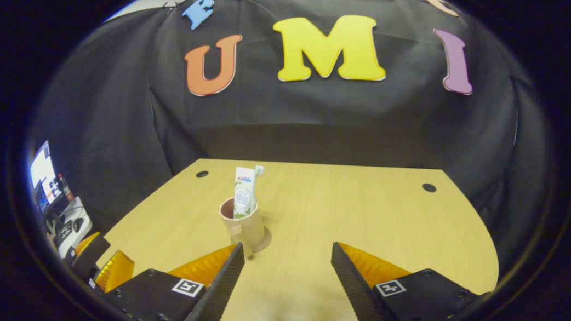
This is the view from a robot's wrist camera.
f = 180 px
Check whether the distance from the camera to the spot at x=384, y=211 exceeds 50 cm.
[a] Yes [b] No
[b]
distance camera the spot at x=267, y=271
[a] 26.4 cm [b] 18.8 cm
[a]
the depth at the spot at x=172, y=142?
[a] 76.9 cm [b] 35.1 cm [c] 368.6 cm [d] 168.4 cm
[a]
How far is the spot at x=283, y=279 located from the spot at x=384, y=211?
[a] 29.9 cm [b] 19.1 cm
[a]
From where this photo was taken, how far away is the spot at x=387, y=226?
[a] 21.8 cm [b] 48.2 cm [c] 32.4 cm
[c]
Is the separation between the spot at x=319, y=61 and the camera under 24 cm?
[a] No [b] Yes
[a]
